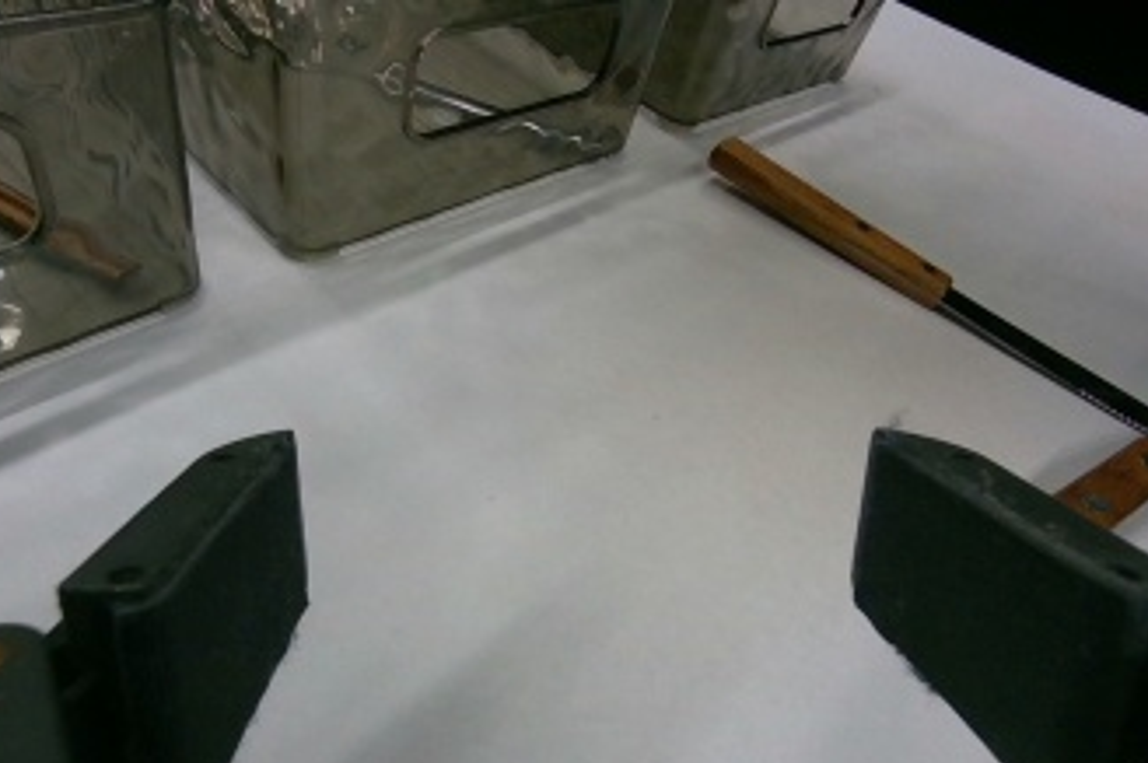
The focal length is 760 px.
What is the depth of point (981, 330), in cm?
25.9
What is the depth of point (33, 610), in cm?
14.0
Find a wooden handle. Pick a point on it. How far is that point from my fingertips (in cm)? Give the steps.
Where the fingertips would meet: pixel (590, 463), depth ≈ 11.2 cm
Wooden handle: pixel (782, 194), depth ≈ 27.7 cm
Ahead = object depth - fingertip depth = 27.7 - 11.2 = 16.5 cm
Right of the fingertips ≈ 8.6 cm
Down from the fingertips ≈ -8.9 cm
Total distance = sqrt(ahead^2 + right^2 + down^2) = sqrt(16.5^2 + 8.6^2 + (-8.9)^2) = 20.6 cm
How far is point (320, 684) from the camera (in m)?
0.141
